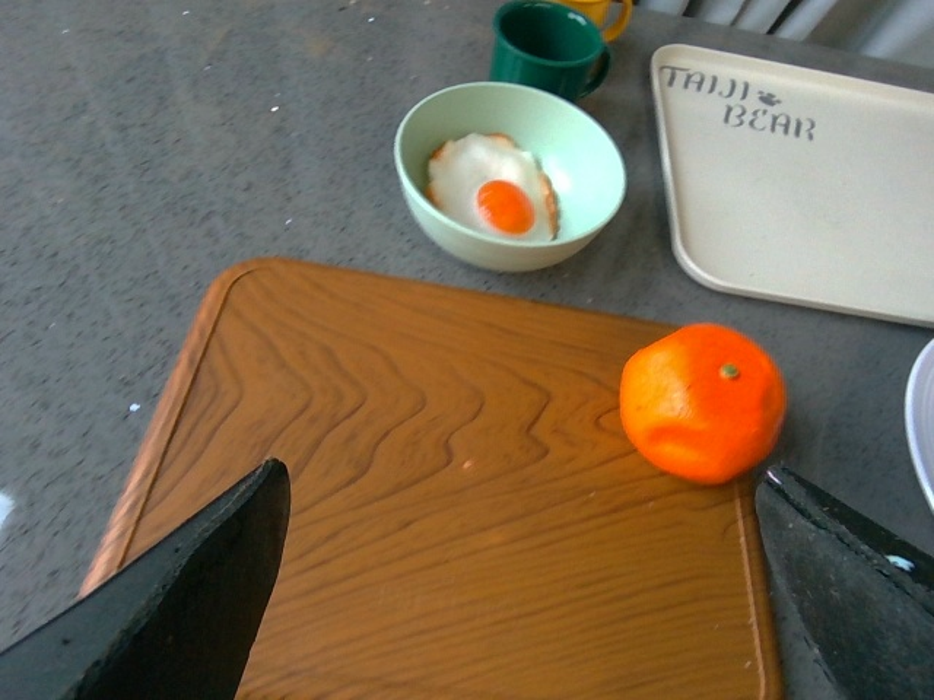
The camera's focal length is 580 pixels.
Could the gripper sweep through the whole left half of the photo and hit the orange at pixel column 702, row 393?
Answer: No.
If this photo were rotated 180 degrees, would the orange at pixel column 702, row 393 end up right of centre?
Answer: No.
